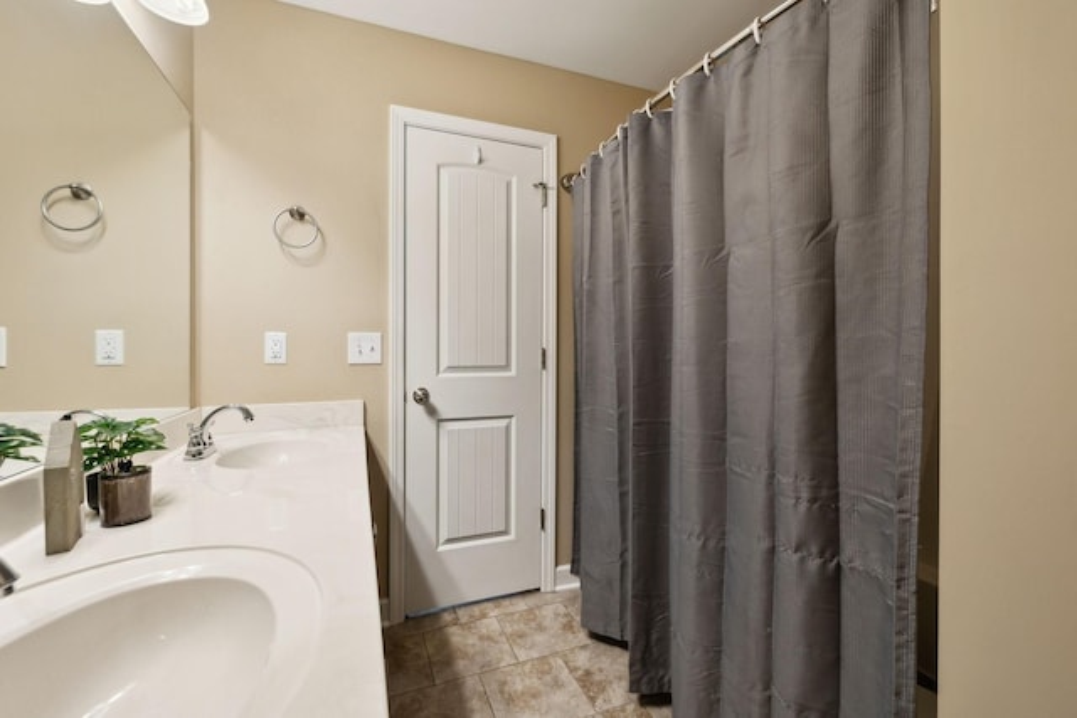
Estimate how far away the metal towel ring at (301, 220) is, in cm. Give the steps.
Edge pixels: (271, 228), (321, 228)
Actual span: about 18.9 cm
Span in the image = 321 - 271 = 50 px
Focal length: about 410 px
Distance = focal length * actual span / span in the image = 410 * 18.9 / 50 = 155.0 cm
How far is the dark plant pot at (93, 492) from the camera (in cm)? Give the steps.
Edge pixels: (94, 470), (94, 514)
Actual span: about 8.4 cm
Span in the image = 514 - 470 = 44 px
Distance = focal length * actual span / span in the image = 410 * 8.4 / 44 = 78.3 cm
